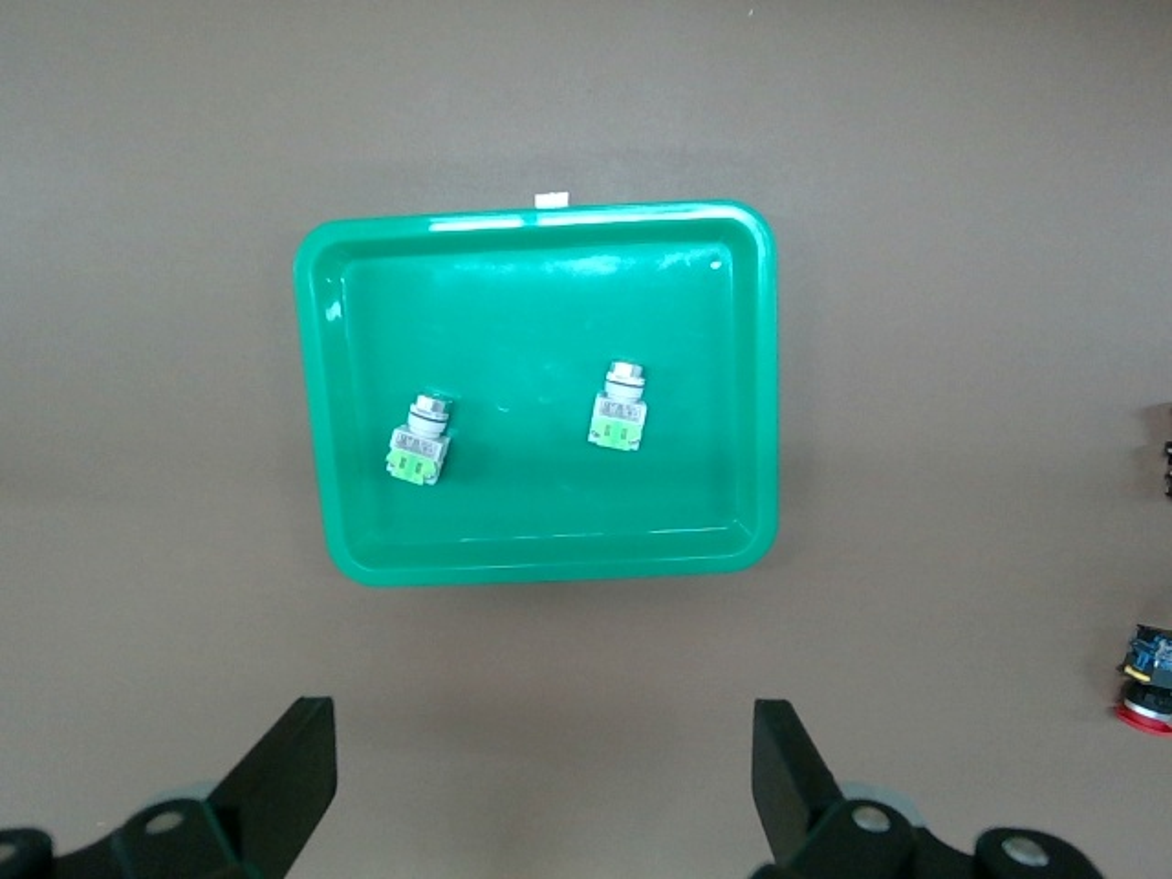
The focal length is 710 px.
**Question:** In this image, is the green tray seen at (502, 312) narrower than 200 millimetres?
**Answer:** No

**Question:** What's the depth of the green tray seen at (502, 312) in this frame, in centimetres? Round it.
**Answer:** 52

